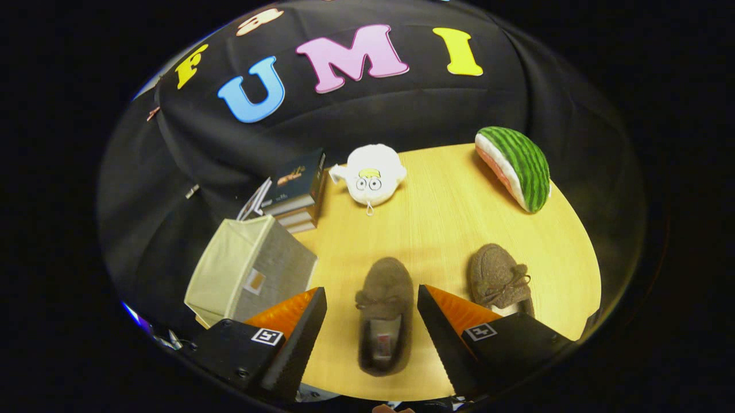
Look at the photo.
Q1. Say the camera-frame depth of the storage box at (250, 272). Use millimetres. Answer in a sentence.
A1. The storage box at (250, 272) lies at roughly 226 millimetres from the camera.

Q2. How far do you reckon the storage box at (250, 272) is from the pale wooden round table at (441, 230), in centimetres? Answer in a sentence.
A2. Measured in 3D, the distance from the storage box at (250, 272) to the pale wooden round table at (441, 230) is 36.3 centimetres.

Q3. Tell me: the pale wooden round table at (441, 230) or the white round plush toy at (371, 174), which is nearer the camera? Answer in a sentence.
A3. Between the pale wooden round table at (441, 230) and the white round plush toy at (371, 174), the one that comes first in depth is the pale wooden round table.

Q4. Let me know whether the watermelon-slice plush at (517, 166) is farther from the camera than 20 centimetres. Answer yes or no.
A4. Yes.

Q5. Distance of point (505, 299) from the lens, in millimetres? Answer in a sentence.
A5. The distance from the camera to point (505, 299) is 180 millimetres.

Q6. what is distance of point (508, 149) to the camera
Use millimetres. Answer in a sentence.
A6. From where the picture was taken, point (508, 149) is about 323 millimetres away.

